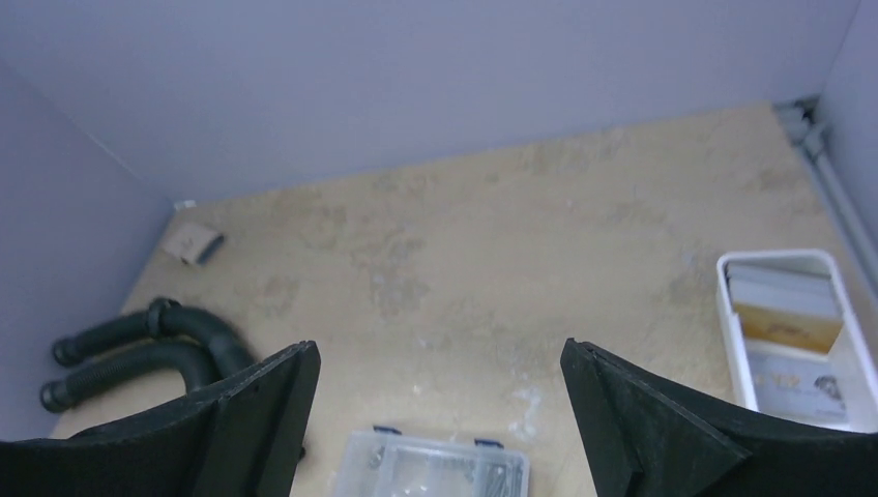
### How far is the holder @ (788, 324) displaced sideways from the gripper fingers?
32.9 cm to the right.

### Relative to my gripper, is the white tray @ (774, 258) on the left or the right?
Right.

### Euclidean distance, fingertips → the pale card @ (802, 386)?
44.2 cm.

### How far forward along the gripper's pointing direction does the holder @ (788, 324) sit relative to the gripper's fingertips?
17.9 cm.

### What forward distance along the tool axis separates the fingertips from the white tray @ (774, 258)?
23.3 cm.

